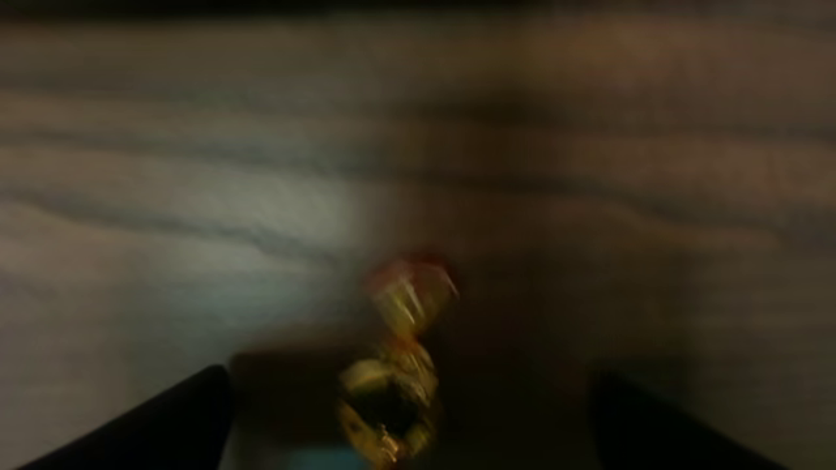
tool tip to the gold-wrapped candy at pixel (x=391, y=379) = 0.013 metres
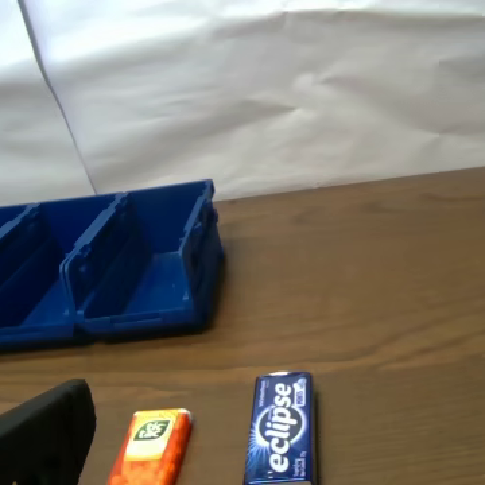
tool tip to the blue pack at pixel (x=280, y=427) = 0.185 metres
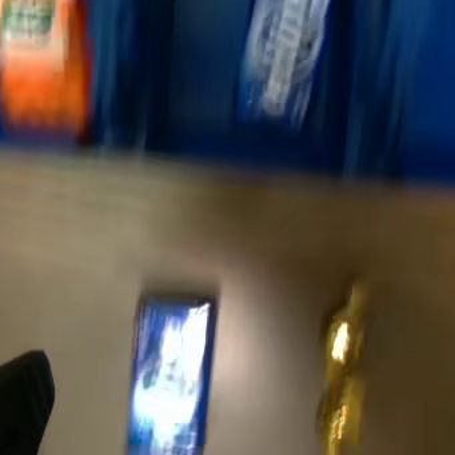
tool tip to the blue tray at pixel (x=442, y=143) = 0.177 metres
